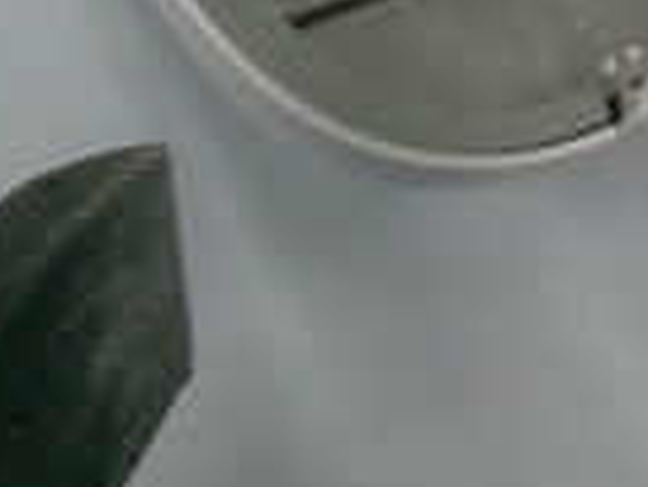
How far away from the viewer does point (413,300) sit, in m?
About 0.169 meters.
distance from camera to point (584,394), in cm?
About 16.2 centimeters.
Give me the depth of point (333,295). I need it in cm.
About 17.3 centimeters.
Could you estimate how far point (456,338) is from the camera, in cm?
About 16.7 centimeters.
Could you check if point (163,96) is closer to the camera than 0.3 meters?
Yes.
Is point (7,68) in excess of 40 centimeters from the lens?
No.
